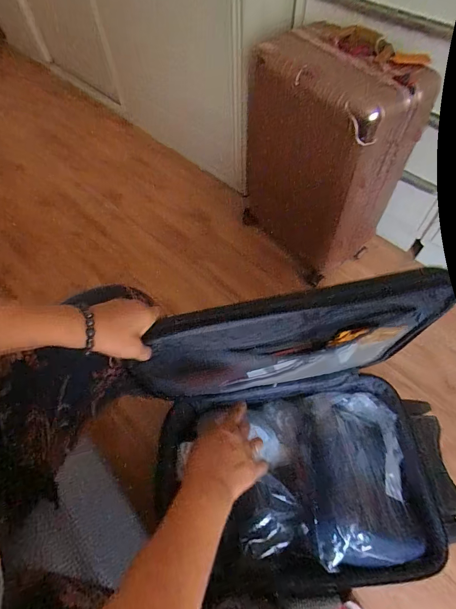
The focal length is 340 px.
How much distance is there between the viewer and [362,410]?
73.6cm

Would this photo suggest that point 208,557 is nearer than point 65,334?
Yes

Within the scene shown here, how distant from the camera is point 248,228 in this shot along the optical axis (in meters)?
1.158

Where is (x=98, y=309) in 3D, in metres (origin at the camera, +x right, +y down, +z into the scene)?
(-0.157, 0.007, 0.413)

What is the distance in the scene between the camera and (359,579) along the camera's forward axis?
0.578 m

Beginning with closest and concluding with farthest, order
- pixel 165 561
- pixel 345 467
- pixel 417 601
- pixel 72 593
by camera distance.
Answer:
pixel 165 561 → pixel 72 593 → pixel 345 467 → pixel 417 601

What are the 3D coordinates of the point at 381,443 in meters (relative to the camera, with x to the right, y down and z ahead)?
(0.322, 0.290, 0.709)

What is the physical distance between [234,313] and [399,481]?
52.7 cm

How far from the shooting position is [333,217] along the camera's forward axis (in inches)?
35.52

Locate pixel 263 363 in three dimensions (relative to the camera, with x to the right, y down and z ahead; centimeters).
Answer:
(6.2, 10.4, 59.8)

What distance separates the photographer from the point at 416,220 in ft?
3.331

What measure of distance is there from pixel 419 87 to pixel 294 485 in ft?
2.636

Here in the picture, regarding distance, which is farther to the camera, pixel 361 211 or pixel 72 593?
pixel 361 211

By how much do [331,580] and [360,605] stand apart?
211 millimetres

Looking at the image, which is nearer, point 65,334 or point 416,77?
point 65,334

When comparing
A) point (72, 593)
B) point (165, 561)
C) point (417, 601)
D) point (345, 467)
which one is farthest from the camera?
point (417, 601)

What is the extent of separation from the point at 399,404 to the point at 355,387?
0.305 ft

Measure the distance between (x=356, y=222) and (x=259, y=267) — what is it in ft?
1.095

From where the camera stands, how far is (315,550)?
579mm

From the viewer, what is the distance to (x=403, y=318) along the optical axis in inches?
22.26

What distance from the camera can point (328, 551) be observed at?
1.835 feet

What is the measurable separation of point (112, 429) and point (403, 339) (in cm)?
72.4

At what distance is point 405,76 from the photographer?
64.6 centimetres
